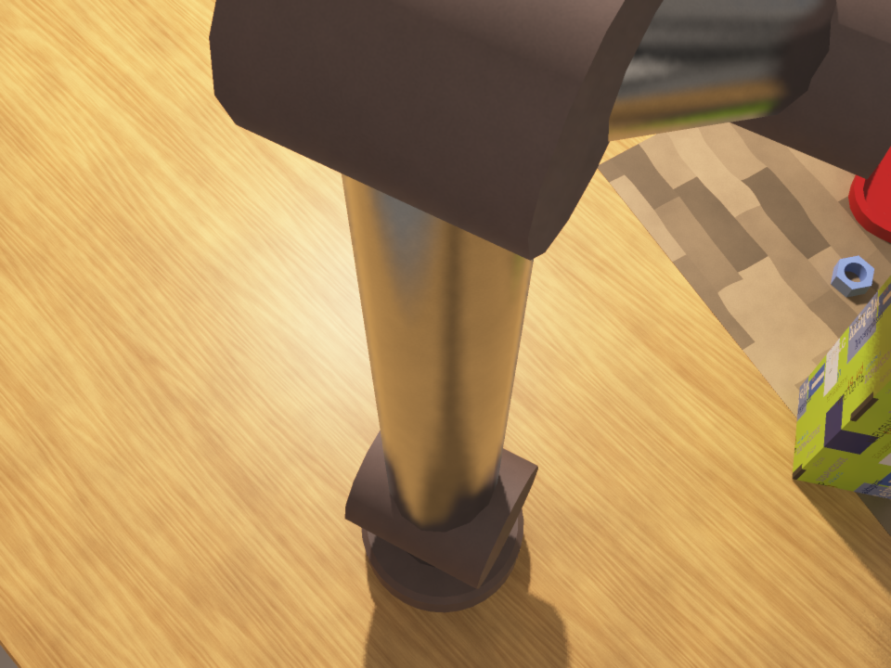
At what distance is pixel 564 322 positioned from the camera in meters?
0.79

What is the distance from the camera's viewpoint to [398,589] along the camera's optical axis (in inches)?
26.57

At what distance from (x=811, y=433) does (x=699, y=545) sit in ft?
0.35

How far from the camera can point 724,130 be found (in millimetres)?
860

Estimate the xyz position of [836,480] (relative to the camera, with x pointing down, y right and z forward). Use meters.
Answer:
(0.098, 0.263, 0.722)

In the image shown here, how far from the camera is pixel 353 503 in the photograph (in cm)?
61.1

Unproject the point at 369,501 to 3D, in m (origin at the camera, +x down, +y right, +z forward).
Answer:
(0.095, -0.043, 0.606)

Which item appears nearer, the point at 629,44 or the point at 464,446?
the point at 629,44

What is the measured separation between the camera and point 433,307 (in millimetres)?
341

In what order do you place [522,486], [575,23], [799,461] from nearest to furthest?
[575,23]
[522,486]
[799,461]

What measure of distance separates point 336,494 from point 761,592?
0.953 ft

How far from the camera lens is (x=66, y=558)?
71.5 centimetres

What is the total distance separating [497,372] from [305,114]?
17.7cm

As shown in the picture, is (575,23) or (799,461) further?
(799,461)

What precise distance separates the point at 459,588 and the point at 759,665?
0.656ft

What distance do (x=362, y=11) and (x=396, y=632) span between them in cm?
53.0

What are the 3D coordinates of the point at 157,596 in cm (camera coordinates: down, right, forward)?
(17.2, -18.9, 70.4)

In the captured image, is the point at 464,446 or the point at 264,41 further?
the point at 464,446

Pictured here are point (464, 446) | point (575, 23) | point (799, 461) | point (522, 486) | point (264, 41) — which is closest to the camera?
point (575, 23)

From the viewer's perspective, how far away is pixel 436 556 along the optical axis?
60.5cm

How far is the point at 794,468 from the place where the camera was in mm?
737

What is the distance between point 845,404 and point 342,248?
37.6 centimetres

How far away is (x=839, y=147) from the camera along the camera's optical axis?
347 mm
